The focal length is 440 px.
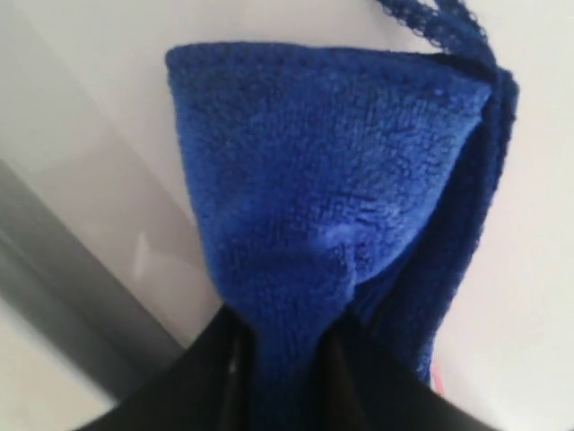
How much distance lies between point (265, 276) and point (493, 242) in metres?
0.089

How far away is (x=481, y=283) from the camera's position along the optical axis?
14.9 cm

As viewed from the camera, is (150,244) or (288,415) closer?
(288,415)

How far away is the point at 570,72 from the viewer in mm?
125

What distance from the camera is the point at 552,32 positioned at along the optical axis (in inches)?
4.72

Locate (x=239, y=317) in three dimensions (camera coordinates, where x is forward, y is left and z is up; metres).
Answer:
(0.091, 0.009, -0.024)

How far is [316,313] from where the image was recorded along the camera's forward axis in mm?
88

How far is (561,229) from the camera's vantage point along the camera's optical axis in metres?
0.146

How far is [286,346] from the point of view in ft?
0.290

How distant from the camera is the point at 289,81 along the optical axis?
0.086 meters

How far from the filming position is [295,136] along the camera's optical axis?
0.289ft

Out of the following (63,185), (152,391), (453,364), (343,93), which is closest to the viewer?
(152,391)

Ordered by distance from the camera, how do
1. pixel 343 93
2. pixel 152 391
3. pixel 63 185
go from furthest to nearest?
1. pixel 63 185
2. pixel 343 93
3. pixel 152 391

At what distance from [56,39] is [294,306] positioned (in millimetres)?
80

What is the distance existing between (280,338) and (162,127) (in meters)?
0.060

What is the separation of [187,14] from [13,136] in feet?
0.167

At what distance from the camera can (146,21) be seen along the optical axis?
10.3cm

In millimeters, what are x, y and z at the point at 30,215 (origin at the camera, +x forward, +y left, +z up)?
(115, 66, -4)

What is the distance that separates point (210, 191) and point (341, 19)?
55 mm

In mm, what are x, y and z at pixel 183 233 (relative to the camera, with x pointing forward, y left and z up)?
(124, 29, -10)

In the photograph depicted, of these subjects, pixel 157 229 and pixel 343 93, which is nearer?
pixel 343 93

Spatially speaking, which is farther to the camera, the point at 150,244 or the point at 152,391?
the point at 150,244

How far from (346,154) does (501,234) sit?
81mm
